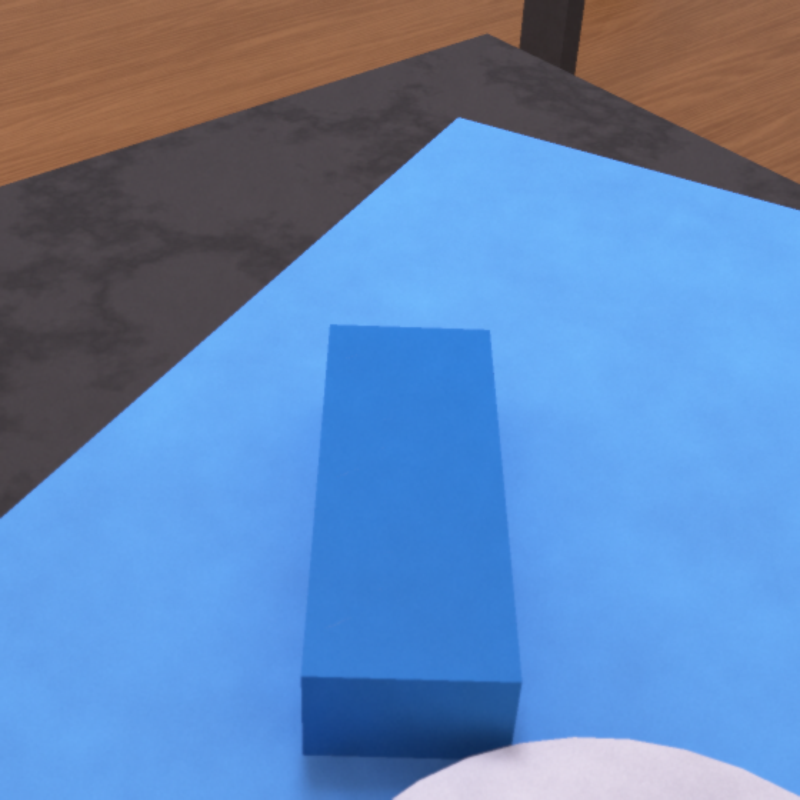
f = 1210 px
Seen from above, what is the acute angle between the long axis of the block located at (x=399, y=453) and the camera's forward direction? 2°.
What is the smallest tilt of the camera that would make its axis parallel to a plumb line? 51°.
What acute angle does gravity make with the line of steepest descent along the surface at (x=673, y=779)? 79°.
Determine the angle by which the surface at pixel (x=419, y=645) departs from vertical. 90°.
